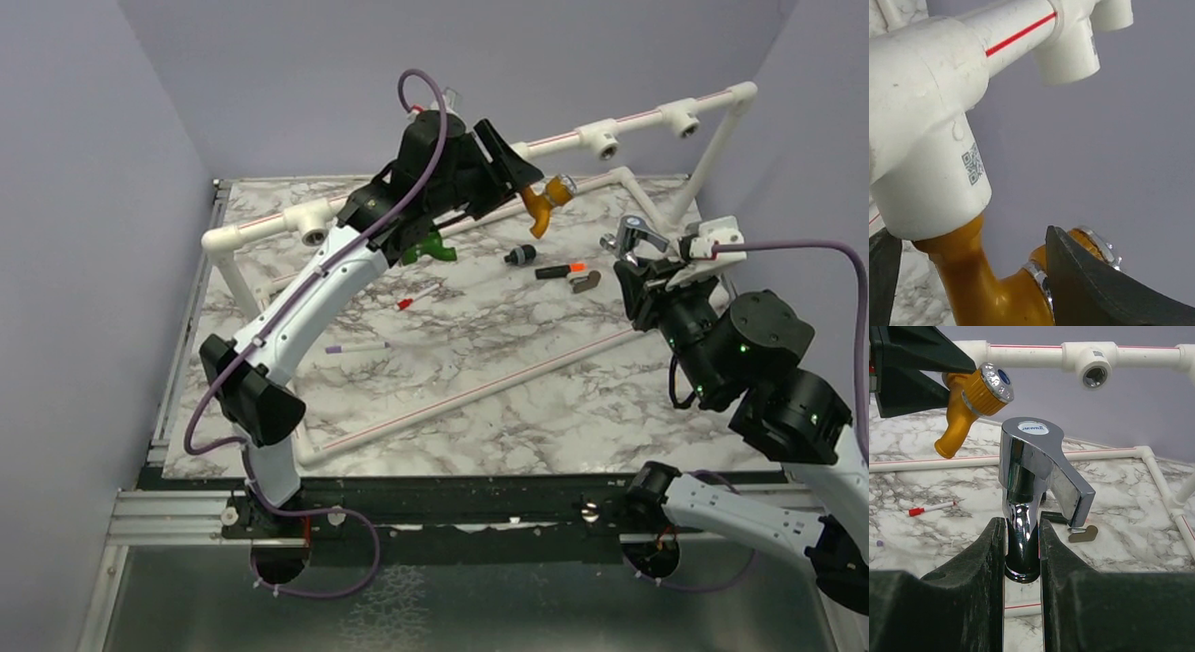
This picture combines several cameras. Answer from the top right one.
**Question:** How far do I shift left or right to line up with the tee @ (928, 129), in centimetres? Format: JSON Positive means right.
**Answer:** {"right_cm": -1}

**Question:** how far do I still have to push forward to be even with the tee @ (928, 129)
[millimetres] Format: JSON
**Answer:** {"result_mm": 6}

